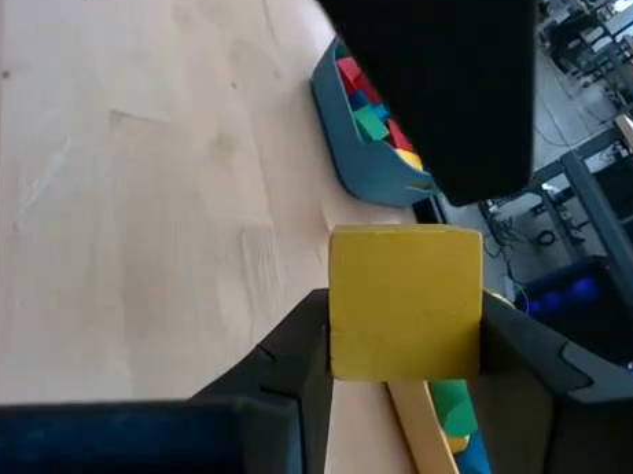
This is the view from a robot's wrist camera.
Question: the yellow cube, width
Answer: Best guess: 3.0cm.

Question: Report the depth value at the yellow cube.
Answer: The camera is 8.8cm from the yellow cube.

